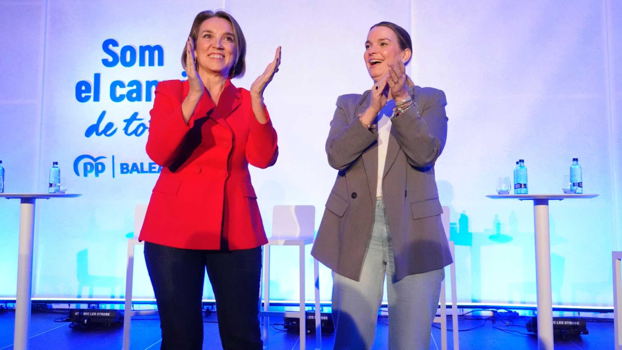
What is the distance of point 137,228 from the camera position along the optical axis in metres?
3.59

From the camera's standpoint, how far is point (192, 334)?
143 centimetres

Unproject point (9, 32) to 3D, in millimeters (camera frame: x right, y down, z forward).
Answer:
(-3060, -1441, 4867)

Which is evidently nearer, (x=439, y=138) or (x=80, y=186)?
(x=439, y=138)

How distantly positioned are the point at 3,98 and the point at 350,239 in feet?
15.4

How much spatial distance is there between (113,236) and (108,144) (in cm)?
92

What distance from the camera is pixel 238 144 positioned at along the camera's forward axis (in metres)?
1.60

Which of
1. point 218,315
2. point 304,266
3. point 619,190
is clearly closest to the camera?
point 218,315

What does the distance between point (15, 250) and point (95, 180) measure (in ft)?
3.51

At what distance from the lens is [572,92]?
14.4 feet

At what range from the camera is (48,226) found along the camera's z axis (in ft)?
15.6

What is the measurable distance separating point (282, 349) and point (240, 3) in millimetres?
3265

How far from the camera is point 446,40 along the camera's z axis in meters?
4.52

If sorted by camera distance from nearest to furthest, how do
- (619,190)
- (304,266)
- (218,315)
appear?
(218,315) < (304,266) < (619,190)

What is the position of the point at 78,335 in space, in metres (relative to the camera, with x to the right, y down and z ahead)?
(-1.86, 1.28, 3.83)

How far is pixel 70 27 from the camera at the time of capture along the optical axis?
191 inches

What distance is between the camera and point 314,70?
464cm

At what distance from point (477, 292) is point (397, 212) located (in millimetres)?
3251

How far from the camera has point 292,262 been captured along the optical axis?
14.9 feet

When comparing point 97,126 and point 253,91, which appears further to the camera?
point 97,126

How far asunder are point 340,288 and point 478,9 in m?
3.80

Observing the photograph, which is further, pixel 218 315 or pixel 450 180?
pixel 450 180

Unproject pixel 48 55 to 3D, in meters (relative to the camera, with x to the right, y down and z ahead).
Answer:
(-2.66, -1.21, 4.85)
